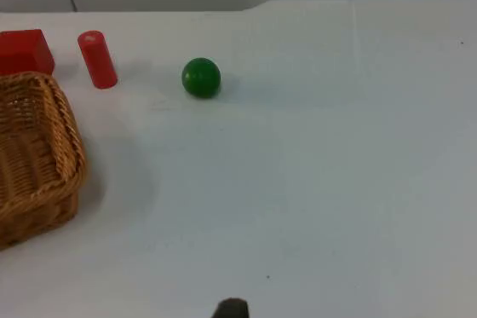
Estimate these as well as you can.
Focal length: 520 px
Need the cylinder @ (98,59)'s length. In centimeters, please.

6.7 centimetres

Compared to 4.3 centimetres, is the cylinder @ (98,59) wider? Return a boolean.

false

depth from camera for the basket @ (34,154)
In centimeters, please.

51.4 centimetres

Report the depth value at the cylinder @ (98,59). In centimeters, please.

59.0 centimetres

